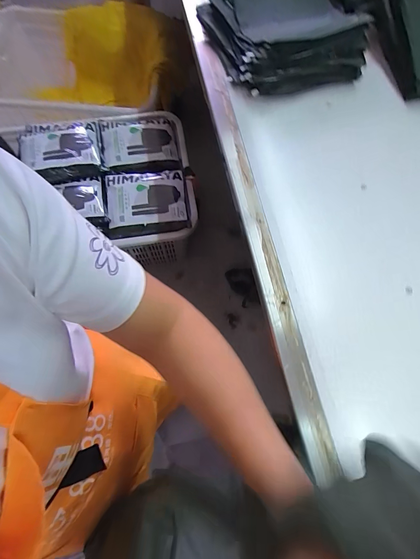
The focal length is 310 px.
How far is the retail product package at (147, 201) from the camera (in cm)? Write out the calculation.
Edges: (107, 205), (187, 205)
True span: about 28.7 cm
Span in the image = 187 - 107 = 80 px
Distance from the camera = focal length * true span / span in the image = 310 * 28.7 / 80 = 111.2 cm
